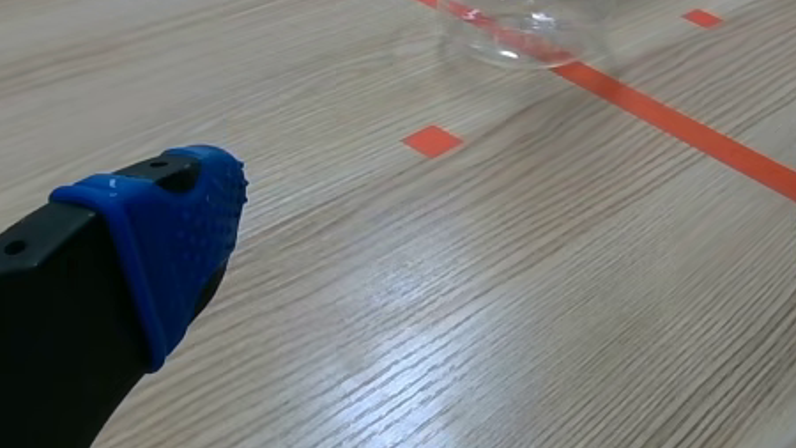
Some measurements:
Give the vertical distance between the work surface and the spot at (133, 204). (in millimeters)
125
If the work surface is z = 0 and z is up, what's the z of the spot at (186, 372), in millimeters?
0
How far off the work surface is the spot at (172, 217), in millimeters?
118
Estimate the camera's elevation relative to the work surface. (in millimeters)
179
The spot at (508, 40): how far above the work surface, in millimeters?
17
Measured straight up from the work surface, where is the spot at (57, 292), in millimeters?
124
